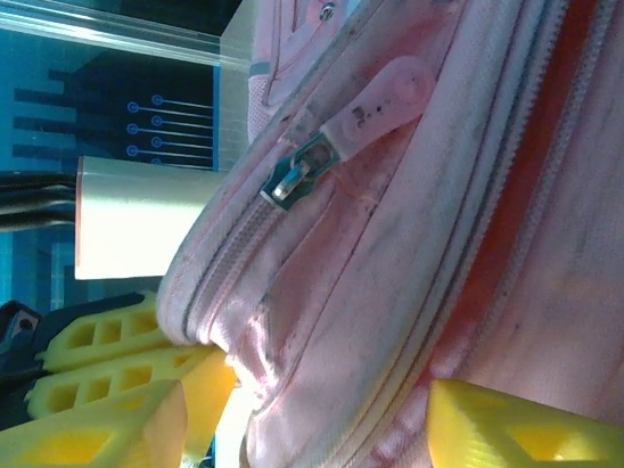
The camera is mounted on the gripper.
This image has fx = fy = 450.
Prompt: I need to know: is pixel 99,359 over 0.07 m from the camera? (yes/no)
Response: Yes

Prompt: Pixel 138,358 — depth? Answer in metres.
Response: 0.139

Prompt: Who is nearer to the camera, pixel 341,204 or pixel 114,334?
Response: pixel 341,204

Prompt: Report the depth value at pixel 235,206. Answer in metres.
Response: 0.104

